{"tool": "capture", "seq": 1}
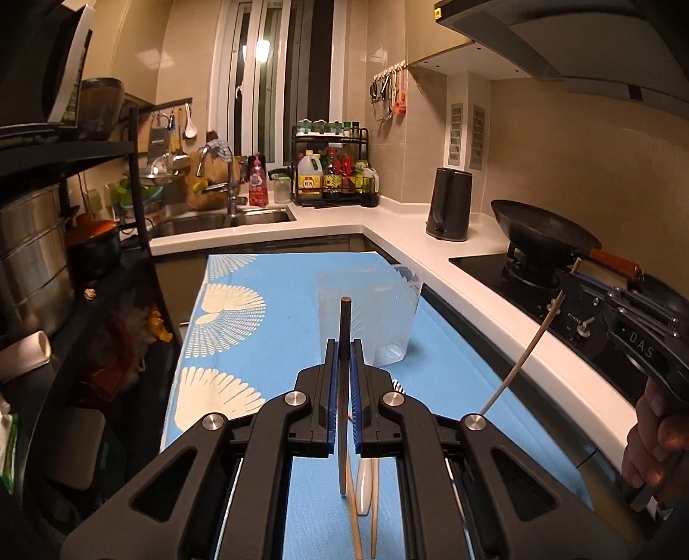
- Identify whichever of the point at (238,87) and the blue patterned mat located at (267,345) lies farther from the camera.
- the point at (238,87)
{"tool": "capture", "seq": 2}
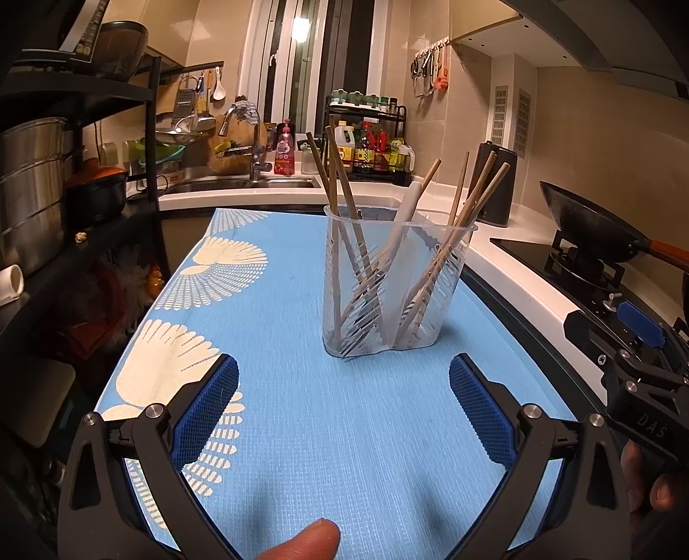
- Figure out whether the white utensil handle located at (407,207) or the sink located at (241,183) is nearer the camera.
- the white utensil handle
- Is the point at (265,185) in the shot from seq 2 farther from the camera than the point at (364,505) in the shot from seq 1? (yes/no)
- yes
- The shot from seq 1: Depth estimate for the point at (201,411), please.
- 29.7cm
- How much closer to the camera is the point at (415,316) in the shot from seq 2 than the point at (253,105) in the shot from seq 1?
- 91.6cm
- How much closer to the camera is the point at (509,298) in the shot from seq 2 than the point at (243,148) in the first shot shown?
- 91.7cm
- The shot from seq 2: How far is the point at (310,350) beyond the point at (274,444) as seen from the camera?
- 10.4cm
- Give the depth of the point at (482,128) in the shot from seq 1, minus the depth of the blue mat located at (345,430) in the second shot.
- 71.4cm
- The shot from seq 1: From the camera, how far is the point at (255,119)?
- 124.2cm
